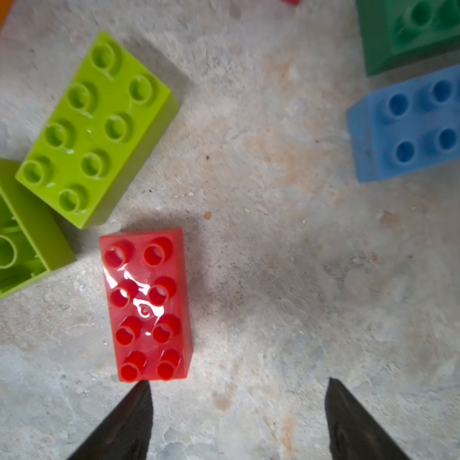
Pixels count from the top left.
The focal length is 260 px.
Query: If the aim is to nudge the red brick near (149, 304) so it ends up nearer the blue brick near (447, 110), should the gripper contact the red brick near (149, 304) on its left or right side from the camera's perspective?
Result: left
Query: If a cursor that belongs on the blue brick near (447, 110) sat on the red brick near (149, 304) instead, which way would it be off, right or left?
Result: left
